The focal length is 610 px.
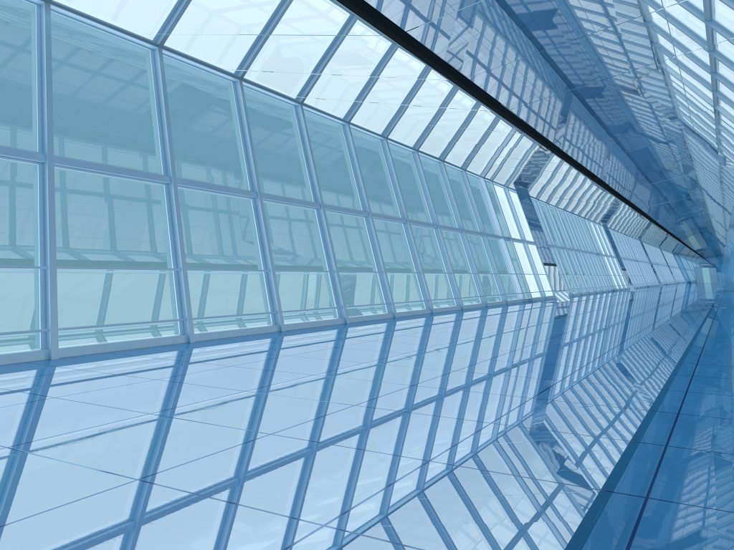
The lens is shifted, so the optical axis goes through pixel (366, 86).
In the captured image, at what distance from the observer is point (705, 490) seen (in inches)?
106

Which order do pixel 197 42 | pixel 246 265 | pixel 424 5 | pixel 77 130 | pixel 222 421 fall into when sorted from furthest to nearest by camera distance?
1. pixel 77 130
2. pixel 246 265
3. pixel 197 42
4. pixel 424 5
5. pixel 222 421

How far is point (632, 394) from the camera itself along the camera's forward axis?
4847 mm

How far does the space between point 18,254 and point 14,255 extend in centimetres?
39

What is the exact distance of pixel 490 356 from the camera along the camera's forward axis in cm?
703

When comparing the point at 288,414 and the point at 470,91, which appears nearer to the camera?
the point at 288,414

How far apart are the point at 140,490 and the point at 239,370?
3370mm

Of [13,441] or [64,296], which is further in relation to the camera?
[64,296]

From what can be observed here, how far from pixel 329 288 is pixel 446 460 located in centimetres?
3755

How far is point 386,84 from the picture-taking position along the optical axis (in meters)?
9.73

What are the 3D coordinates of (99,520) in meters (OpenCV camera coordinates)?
(-1.01, 1.64, 2.29)

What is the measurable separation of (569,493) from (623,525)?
1.19ft

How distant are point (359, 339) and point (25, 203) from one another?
5565 centimetres

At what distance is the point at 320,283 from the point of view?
39494mm

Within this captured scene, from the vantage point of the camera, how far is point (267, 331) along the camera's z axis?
950cm

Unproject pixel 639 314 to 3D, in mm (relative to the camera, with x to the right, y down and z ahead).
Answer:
(6660, 5604, 14857)

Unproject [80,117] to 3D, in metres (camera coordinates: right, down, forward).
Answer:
(-26.47, 2.94, 56.09)

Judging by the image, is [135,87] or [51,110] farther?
[135,87]

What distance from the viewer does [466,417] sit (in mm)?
3996

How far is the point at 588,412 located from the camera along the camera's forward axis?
417 cm

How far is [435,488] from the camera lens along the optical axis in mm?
2670

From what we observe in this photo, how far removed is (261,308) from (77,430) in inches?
1647

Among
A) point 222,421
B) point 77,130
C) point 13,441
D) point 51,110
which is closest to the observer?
point 13,441
